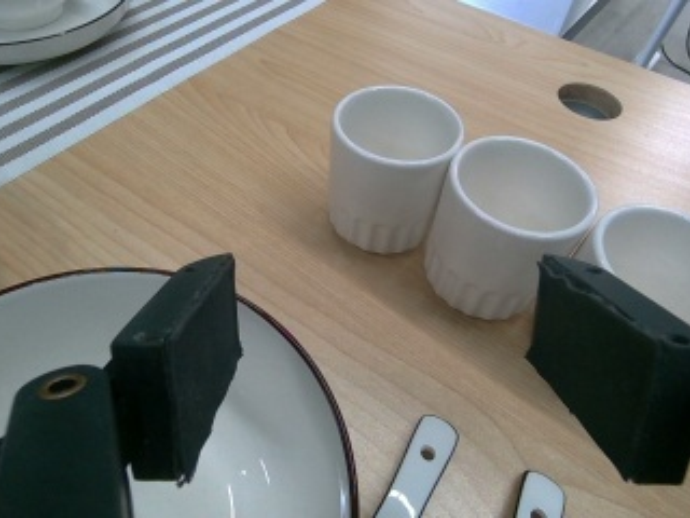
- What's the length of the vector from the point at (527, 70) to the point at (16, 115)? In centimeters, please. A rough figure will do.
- About 38 cm
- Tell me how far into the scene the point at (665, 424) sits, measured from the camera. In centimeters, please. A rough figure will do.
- About 7 cm
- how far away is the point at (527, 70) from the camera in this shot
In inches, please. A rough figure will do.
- About 15 in
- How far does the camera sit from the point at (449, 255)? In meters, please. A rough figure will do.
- About 0.21 m
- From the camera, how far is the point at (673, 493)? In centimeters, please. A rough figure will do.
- About 19 cm
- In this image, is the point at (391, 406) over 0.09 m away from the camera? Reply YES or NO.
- YES
